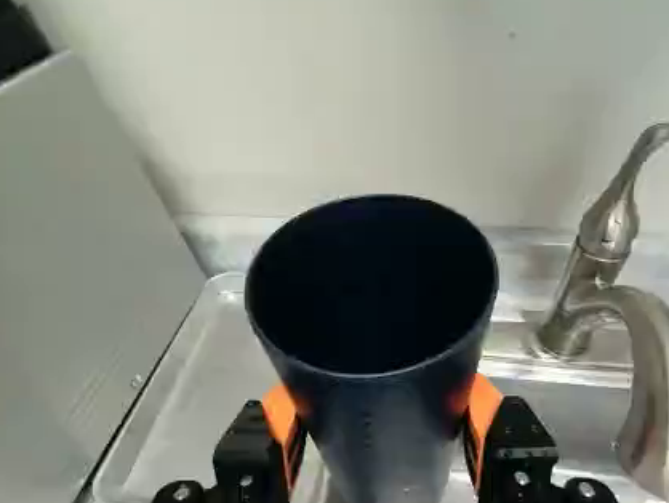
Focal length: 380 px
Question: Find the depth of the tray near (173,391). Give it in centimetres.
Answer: 47.3 cm.

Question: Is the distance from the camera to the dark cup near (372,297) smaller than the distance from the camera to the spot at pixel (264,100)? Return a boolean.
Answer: True

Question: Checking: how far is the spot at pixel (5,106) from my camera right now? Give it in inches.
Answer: 13.1 in.

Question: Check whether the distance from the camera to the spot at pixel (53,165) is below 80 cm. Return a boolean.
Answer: True

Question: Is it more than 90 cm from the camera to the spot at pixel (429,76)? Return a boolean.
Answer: False

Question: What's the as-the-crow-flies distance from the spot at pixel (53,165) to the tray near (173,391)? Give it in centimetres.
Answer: 26.6 cm.

